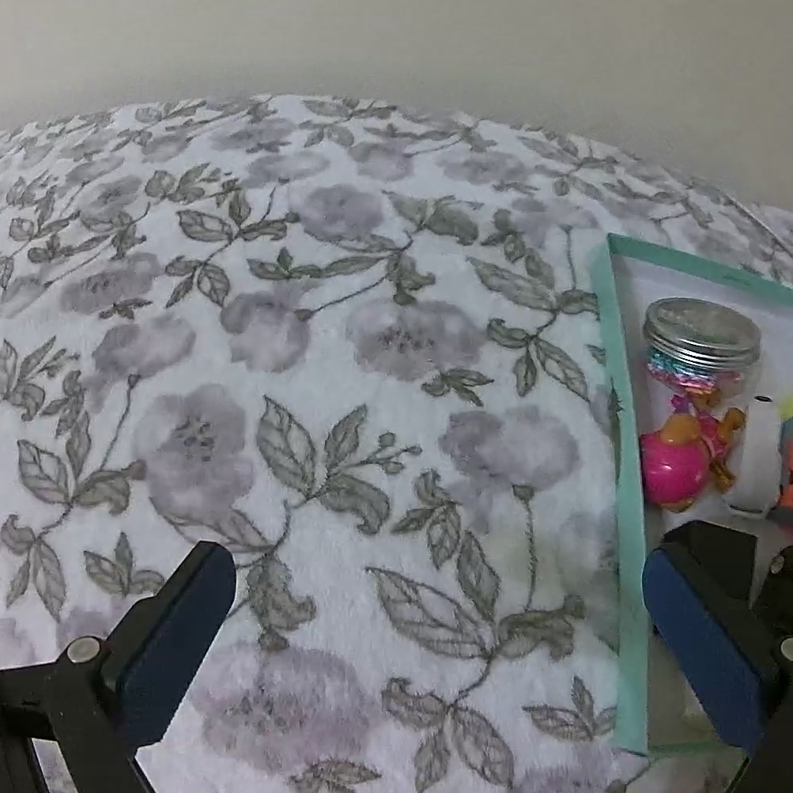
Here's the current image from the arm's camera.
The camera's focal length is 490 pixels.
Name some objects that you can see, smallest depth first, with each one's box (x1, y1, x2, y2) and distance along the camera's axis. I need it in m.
1. white plastic object: [723, 396, 782, 518]; 0.195 m
2. pink toy: [640, 396, 745, 512]; 0.198 m
3. glass jar: [643, 297, 761, 407]; 0.220 m

